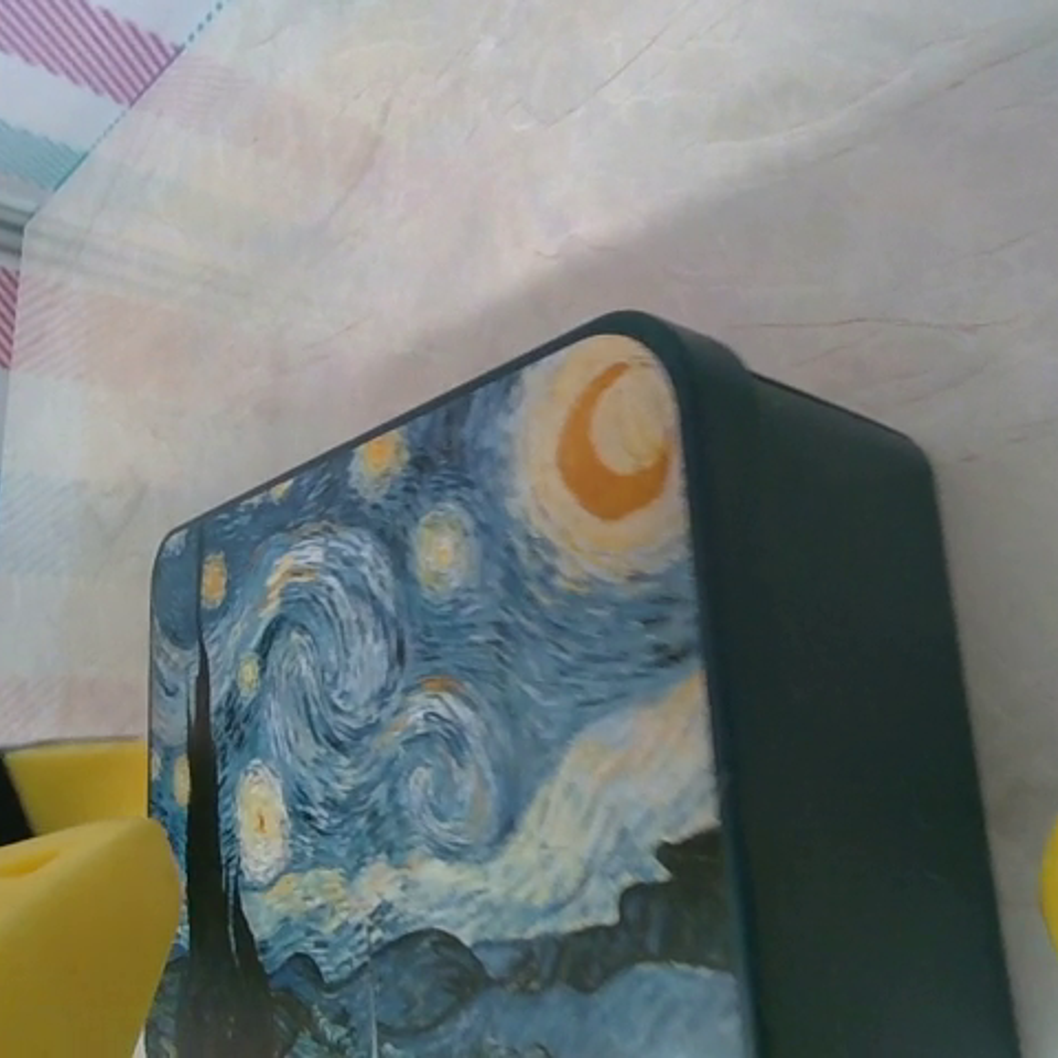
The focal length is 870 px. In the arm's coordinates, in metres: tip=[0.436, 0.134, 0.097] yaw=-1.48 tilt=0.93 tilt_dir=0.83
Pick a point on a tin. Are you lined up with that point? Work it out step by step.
Tin: pixel (558, 728)
Spot straight below the gripper: (663, 845)
Error right in the image: about -0.017 m
Error up in the image: about 0.014 m
Image right, in the arm's axes = (cos(yaw), sin(yaw)) = (cos(-1.48), sin(-1.48)) = (0.091, -0.996)
Image up, in the arm's axes = (-sin(yaw), cos(yaw)) = (0.996, 0.091)
Move = error right * image right + error up * image up = -0.017 * (0.091, -0.996) + 0.014 * (0.996, 0.091) = (0.012, 0.018) m
Goal = tip + move = (0.436, 0.134) + (0.012, 0.018) = (0.448, 0.152) m
Distance to move = sqrt(0.012^2 + 0.018^2) = 0.022 m
Lined up (within 0.02 m)? 0.022 >= 0.02, so no
